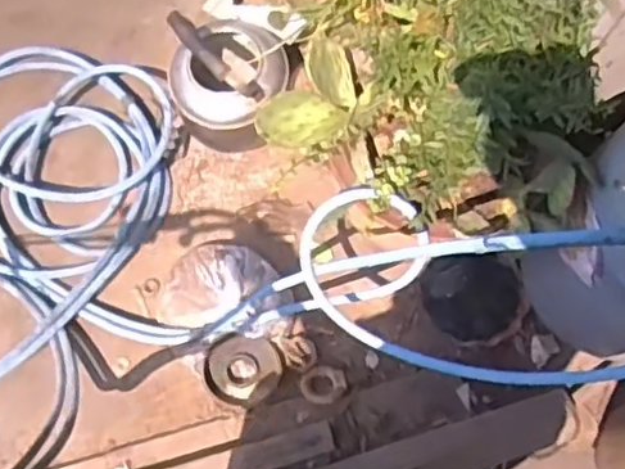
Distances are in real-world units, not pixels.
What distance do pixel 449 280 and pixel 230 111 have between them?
1.549 ft

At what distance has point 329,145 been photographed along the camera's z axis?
3.715 feet

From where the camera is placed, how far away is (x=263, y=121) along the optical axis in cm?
107.6

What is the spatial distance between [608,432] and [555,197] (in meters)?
0.464

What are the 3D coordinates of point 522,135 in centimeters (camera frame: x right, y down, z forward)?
(29.1, -13.7, 110.5)

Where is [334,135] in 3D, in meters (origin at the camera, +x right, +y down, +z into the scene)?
(0.031, -0.141, 1.128)

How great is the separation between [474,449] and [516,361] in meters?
0.166

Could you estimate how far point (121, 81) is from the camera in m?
1.455

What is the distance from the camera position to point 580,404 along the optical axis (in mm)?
1344

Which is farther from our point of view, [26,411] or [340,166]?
[26,411]

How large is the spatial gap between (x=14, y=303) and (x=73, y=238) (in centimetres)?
15.1

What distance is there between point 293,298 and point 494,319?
349 millimetres

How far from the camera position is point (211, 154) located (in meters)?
1.457

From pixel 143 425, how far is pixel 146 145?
0.502 m

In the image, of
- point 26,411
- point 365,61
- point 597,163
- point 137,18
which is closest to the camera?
point 597,163

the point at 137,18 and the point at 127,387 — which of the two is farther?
the point at 137,18

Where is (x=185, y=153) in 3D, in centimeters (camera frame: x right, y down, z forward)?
(-23.5, -14.9, 144.7)

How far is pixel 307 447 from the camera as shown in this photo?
1.286m

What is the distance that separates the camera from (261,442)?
127.8 centimetres

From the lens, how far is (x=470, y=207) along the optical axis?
119.3 centimetres

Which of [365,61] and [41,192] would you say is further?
[41,192]

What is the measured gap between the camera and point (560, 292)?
4.006ft

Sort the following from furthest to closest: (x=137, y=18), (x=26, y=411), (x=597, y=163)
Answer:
(x=137, y=18)
(x=26, y=411)
(x=597, y=163)
